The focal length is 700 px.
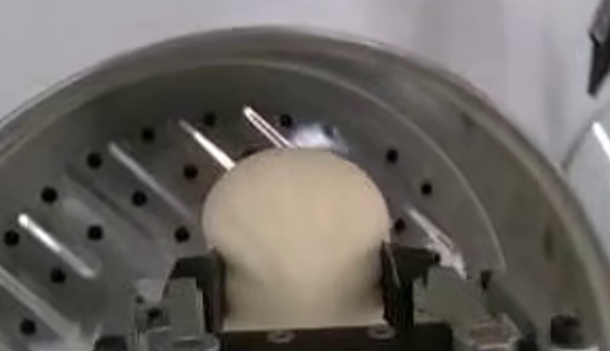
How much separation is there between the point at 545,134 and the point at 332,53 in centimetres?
31.8

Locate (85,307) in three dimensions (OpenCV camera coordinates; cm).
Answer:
(-9.2, 5.5, 29.4)

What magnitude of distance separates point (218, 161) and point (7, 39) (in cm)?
18.8

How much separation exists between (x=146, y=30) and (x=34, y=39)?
68 millimetres

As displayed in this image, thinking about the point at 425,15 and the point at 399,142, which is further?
the point at 425,15

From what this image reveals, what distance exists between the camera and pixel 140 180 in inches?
11.67

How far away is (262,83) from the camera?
30.4 cm

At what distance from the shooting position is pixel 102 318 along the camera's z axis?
0.974 ft

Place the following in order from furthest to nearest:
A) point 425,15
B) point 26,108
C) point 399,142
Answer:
point 425,15 → point 399,142 → point 26,108

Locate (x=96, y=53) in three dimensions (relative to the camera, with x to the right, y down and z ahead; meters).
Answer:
(-0.130, -0.075, 0.421)

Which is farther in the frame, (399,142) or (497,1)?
(497,1)

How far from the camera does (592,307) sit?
306mm

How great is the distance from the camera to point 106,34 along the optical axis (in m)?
0.421

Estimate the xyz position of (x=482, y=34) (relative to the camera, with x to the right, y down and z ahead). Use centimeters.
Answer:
(12.8, -10.2, 50.2)

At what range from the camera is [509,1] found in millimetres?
508

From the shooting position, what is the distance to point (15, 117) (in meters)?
0.209

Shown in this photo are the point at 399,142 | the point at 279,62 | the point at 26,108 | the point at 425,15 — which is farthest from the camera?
the point at 425,15

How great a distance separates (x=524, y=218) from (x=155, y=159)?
0.167 metres

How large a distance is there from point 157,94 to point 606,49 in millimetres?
263

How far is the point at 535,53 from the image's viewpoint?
0.516m

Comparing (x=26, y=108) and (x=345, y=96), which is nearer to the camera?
(x=26, y=108)

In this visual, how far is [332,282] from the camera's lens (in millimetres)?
220

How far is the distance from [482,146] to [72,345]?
0.192 m
